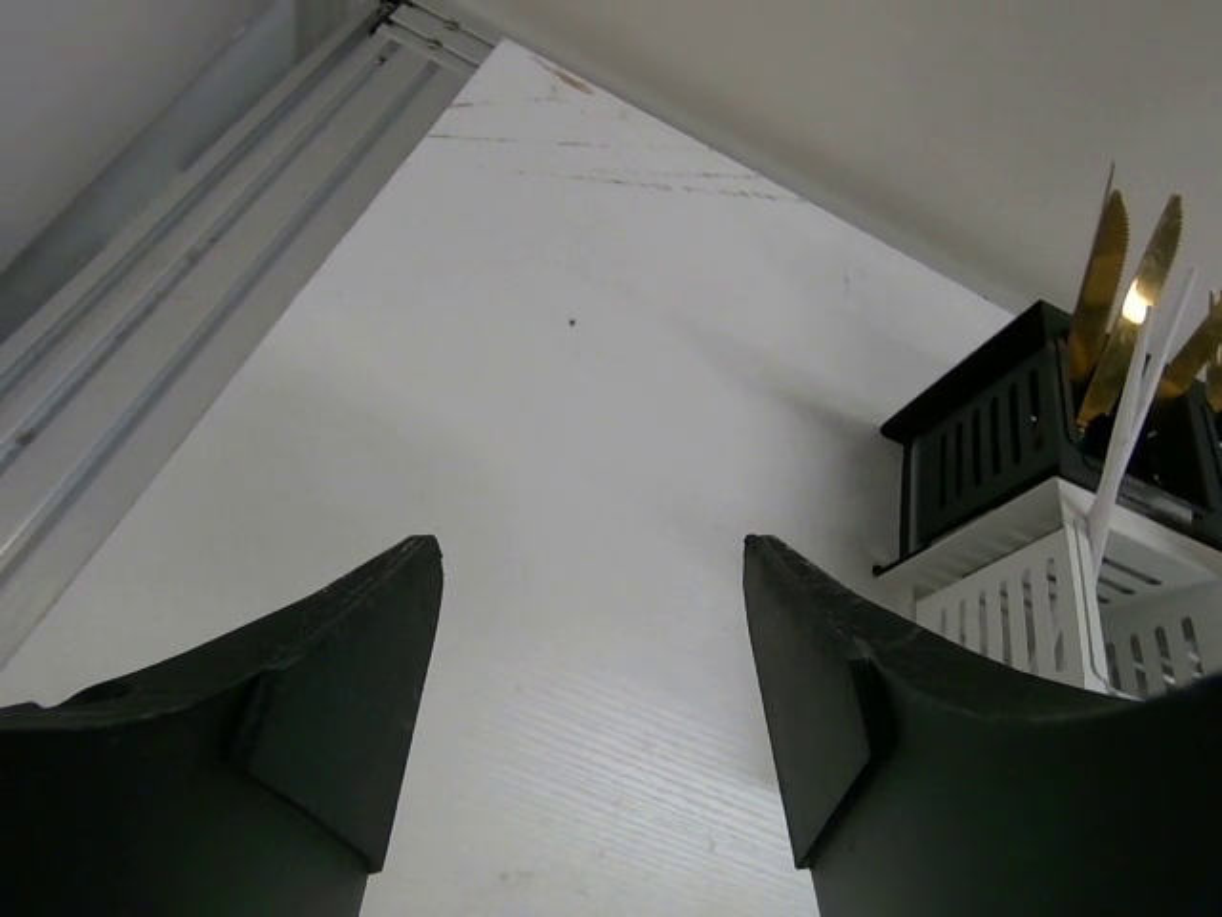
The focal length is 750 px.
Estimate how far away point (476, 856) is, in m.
0.29
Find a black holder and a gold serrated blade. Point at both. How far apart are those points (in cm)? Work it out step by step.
Black holder: pixel (990, 430), depth ≈ 38.2 cm
Gold serrated blade: pixel (1148, 285), depth ≈ 33.8 cm
Offset in the image plane ≈ 8.2 cm
Depth offset = 38.2 − 33.8 = 4.4 cm
Distance = √(offset in the image plane² + depth offset²) = √(8.2² + 4.4²) = 9.3 cm
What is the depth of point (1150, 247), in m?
0.34
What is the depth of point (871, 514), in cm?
43.7
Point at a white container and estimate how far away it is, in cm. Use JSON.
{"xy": [1003, 587], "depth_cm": 33.3}
